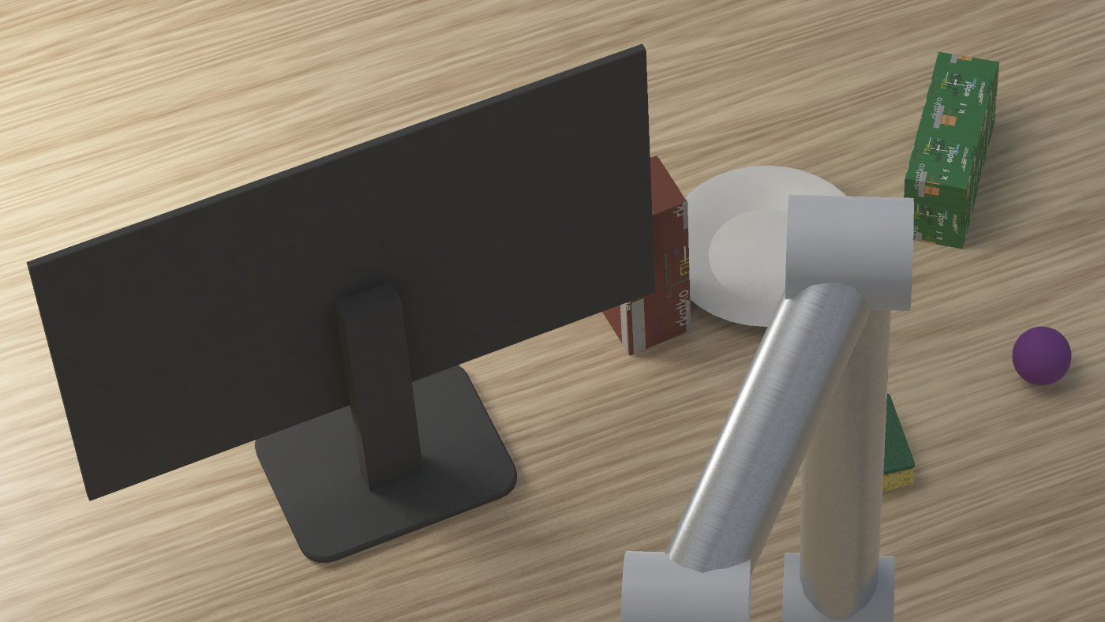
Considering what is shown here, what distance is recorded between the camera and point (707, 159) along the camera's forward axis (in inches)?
147.82

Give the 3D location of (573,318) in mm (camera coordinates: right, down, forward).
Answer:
(20, 7, 3486)

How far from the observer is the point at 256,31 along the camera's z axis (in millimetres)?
3887

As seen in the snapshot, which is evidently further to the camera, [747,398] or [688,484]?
[688,484]

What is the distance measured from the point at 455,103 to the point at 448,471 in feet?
1.535

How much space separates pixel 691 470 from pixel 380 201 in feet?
1.560

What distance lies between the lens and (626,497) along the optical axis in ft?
11.519

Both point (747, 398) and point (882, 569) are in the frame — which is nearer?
point (747, 398)

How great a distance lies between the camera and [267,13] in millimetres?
3901

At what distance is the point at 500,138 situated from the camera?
10.623 feet

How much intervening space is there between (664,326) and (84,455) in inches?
23.80

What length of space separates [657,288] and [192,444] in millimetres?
481

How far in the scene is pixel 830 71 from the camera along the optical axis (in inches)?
150.31

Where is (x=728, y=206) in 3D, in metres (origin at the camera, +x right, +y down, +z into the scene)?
(0.177, -0.105, 3.706)

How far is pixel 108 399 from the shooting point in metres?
3.291

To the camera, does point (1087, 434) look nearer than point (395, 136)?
No

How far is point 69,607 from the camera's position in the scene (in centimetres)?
346.5
